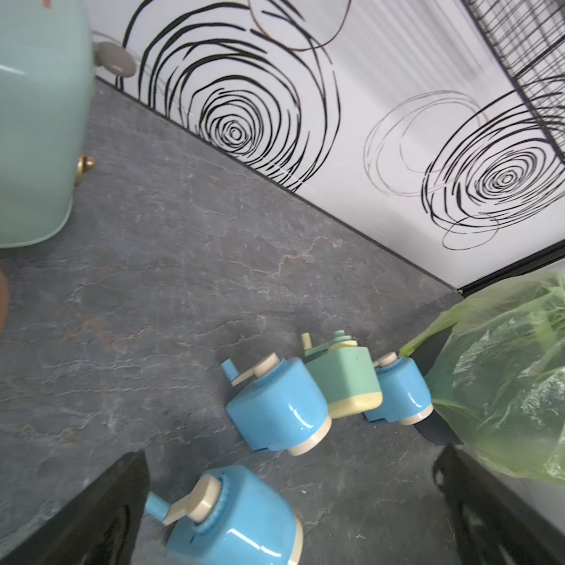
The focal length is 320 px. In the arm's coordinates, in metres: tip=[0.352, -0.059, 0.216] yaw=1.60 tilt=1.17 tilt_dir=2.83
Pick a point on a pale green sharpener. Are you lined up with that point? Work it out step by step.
Pale green sharpener: pixel (337, 361)
Going straight down, the gripper lands at: (113, 490)
Offset right in the picture ~ 0.177 m
Offset up in the picture ~ 0.113 m
Picture right, in the arm's axes = (cos(yaw), sin(yaw)) = (cos(1.60), sin(1.60)) = (-0.029, 1.000)
Picture up, in the arm's axes = (-sin(yaw), cos(yaw)) = (-1.000, -0.029)
Move = offset right * picture right + offset up * picture up = 0.177 * (-0.029, 1.000) + 0.113 * (-1.000, -0.029) = (-0.118, 0.174) m
New position = tip + move = (0.352, -0.059) + (-0.118, 0.174) = (0.234, 0.115) m
Length of the move = sqrt((-0.118)**2 + 0.174**2) = 0.210 m
Lined up (within 0.02 m)? 0.210 >= 0.02, so no
